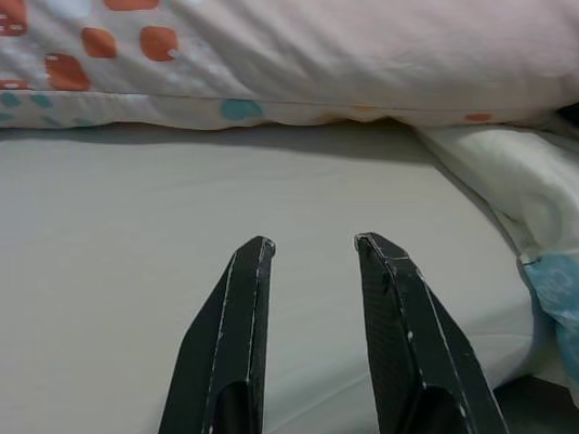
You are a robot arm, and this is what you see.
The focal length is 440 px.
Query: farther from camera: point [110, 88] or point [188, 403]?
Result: Point [110, 88].
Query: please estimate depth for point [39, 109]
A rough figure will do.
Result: 32 cm.
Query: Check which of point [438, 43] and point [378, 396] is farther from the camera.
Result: Point [438, 43].
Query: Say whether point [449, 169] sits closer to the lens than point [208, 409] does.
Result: No.
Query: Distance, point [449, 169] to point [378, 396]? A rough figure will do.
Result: 29 cm.
